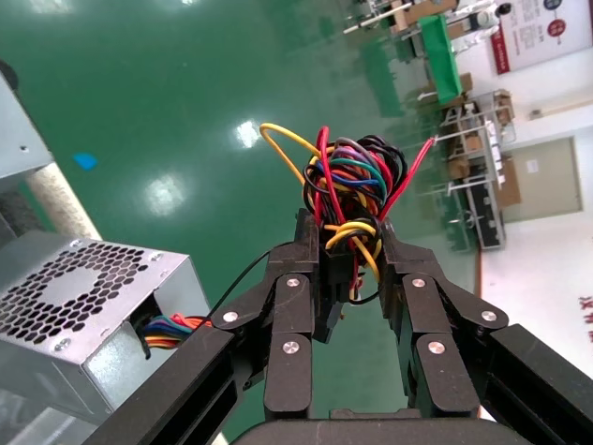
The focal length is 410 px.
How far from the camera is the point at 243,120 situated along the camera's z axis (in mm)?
2287

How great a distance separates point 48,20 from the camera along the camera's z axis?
1414 mm

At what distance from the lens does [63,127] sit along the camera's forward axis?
4.591 ft

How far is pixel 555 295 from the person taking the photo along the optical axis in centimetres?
632.9

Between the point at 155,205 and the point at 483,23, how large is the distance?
17.718 feet

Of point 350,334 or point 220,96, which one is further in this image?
point 350,334

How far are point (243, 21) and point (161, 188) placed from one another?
1.289m

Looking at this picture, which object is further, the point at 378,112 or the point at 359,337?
the point at 378,112

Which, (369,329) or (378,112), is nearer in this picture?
(369,329)

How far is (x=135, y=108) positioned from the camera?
1.668 m

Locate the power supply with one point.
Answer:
[62, 307]

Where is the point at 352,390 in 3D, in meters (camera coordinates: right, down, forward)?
(0.413, 1.225, 2.943)

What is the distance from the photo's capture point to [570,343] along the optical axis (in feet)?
18.624

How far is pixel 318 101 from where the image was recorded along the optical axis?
124.17 inches

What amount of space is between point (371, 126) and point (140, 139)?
2.936 m

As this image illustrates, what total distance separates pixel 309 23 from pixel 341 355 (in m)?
2.537

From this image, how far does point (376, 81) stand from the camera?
14.787 feet

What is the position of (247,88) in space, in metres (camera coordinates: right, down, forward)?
(-0.275, -0.767, 2.368)
